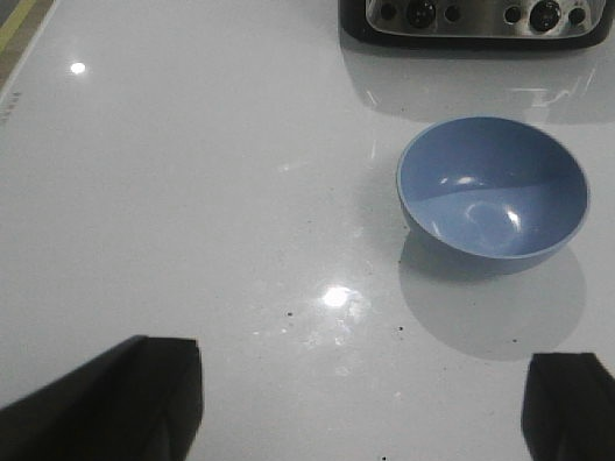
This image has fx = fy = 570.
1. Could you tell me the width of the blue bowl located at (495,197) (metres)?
Approx. 0.132 metres
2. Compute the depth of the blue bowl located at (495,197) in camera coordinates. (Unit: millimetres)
Approx. 459 millimetres
